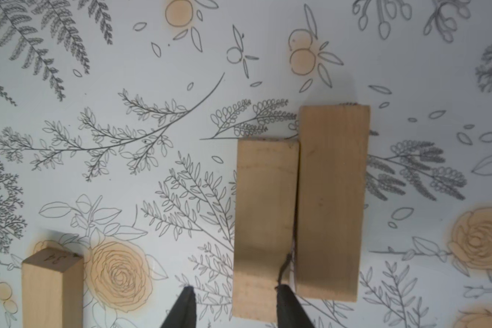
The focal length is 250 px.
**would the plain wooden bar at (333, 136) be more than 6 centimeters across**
no

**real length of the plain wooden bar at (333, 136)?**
7.5 centimeters

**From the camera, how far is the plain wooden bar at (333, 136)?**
9.6 centimeters

